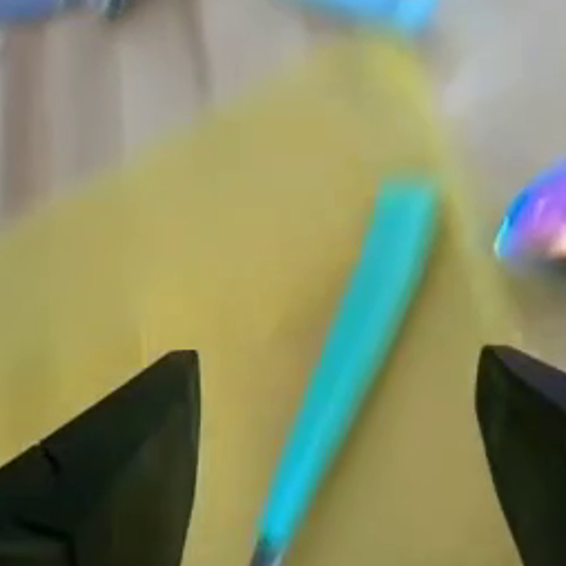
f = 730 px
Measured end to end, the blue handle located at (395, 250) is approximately 12 cm.
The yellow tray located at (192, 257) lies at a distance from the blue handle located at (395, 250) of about 9 cm.
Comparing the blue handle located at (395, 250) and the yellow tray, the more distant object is the yellow tray.
